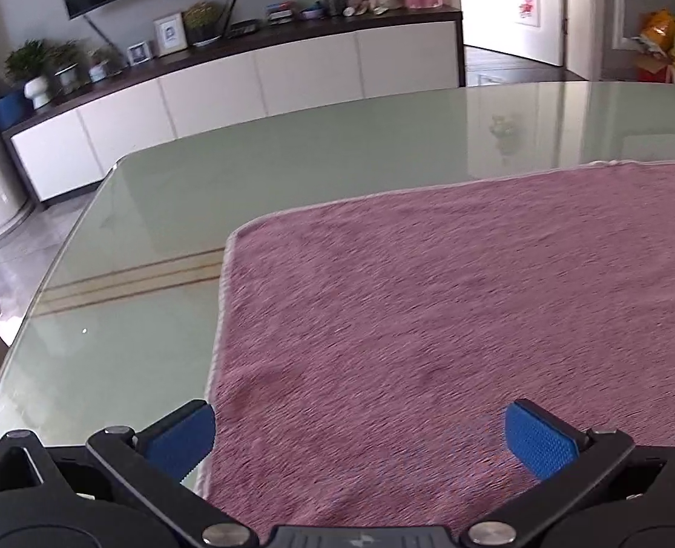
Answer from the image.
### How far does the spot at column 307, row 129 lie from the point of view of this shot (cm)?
57.7 cm

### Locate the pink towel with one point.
column 508, row 314

